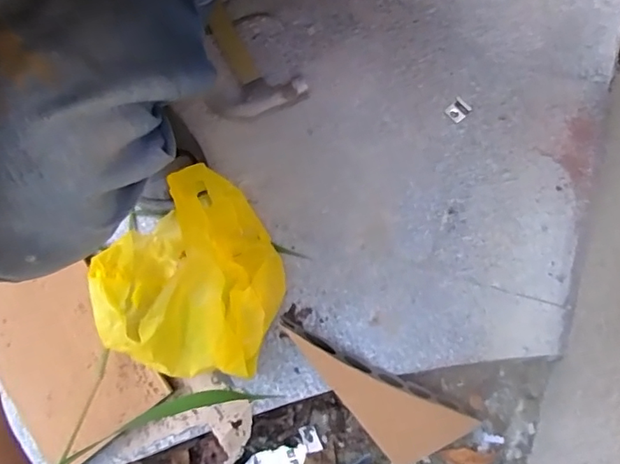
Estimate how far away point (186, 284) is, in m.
0.490
